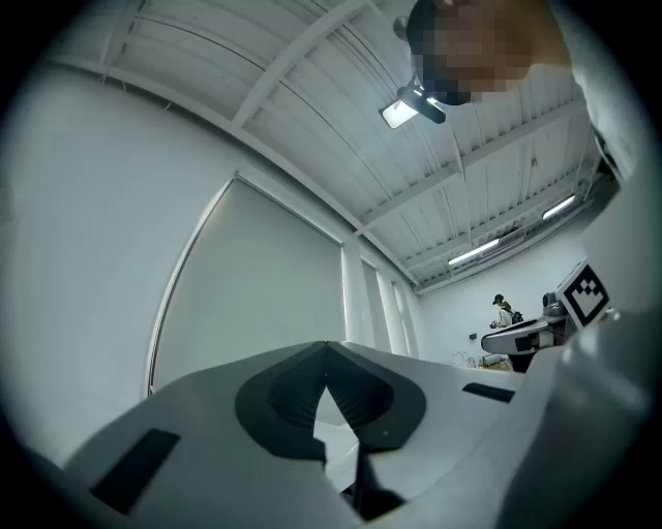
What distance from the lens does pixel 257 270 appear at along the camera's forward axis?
3.607 feet

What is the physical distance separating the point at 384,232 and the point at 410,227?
47.9 centimetres

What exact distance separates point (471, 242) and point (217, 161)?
13.171 ft

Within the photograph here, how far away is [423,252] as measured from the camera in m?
3.214

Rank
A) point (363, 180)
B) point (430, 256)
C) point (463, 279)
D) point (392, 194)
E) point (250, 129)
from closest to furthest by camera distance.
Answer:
point (250, 129)
point (363, 180)
point (392, 194)
point (430, 256)
point (463, 279)

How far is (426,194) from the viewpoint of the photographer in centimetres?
174.0

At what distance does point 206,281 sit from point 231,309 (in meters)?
0.227

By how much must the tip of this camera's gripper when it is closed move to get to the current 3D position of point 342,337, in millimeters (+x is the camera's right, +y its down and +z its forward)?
(109, 695, 1413)

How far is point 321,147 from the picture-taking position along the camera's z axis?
1.401m

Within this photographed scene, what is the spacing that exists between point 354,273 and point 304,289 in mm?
774

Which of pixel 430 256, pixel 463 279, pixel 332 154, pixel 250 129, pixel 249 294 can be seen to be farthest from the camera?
pixel 463 279

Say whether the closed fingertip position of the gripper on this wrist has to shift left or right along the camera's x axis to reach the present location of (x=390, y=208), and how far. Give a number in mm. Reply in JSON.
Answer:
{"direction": "right", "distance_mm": 791}

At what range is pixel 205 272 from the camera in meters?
0.800

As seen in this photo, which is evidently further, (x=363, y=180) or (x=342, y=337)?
(x=363, y=180)

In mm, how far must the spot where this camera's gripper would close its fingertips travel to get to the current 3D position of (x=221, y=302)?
985

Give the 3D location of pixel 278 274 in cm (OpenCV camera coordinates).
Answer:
(-43.4, 7.6, 124.5)

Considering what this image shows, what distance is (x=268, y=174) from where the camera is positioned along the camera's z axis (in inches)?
52.74

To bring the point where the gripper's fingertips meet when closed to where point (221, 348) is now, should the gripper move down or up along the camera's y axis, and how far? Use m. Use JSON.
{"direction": "down", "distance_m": 0.414}

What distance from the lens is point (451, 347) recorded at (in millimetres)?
3319

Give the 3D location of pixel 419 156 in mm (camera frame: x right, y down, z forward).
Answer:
(1044, -1295, 1490)

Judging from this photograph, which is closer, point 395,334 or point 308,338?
point 308,338

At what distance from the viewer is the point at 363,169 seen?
1657 mm

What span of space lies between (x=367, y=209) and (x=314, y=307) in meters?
1.582

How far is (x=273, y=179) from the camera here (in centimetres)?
137.4

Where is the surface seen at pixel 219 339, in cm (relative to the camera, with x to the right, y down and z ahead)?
(-62.7, 41.9, 71.9)

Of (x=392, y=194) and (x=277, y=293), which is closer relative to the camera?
(x=277, y=293)

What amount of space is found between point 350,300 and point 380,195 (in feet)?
4.744
